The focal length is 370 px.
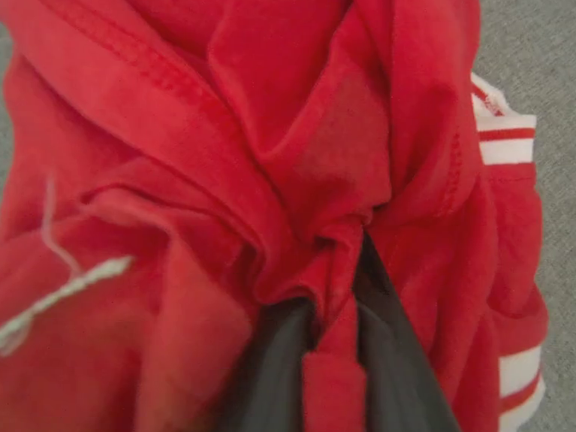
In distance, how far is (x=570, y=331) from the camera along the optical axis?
0.125 meters

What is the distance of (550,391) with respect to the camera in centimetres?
12.3

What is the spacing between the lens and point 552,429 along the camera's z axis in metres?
0.121

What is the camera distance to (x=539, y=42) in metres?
0.141

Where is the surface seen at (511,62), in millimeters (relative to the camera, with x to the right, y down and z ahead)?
(92, -64, 138)

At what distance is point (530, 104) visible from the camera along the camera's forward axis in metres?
0.135

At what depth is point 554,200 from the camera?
0.130 m

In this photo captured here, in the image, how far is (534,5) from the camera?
0.145 meters

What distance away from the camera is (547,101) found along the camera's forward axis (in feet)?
0.448

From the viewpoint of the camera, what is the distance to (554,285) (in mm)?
126
